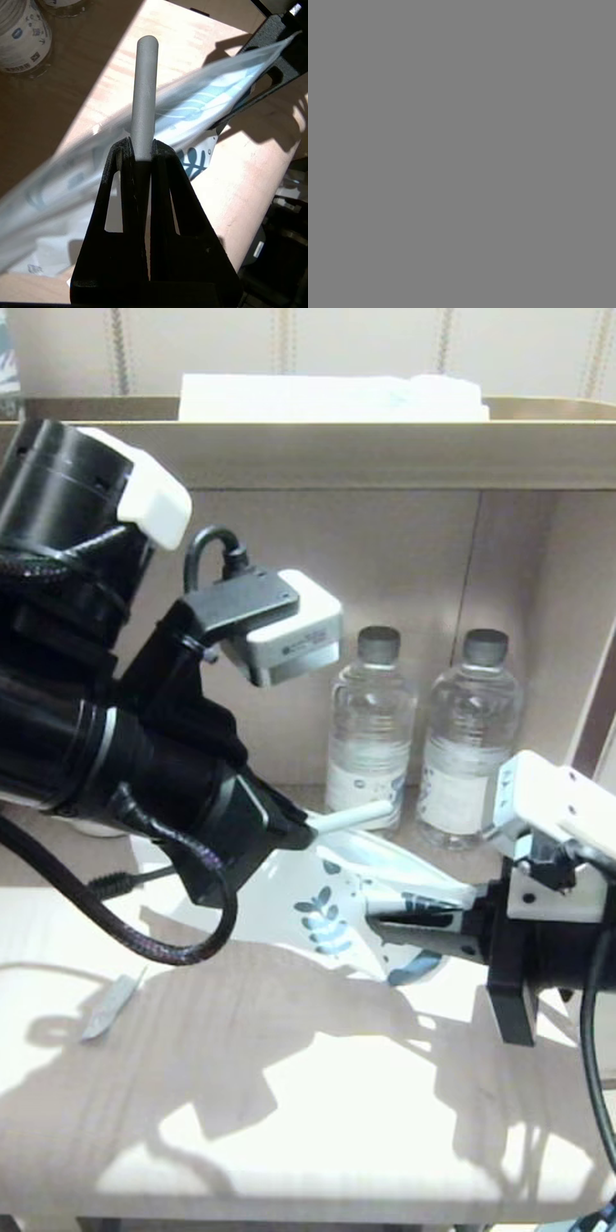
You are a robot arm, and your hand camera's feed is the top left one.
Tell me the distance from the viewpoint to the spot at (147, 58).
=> ~5.1 inches.
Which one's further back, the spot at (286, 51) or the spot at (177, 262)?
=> The spot at (286, 51).
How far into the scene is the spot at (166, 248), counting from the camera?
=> ~3.2 inches.
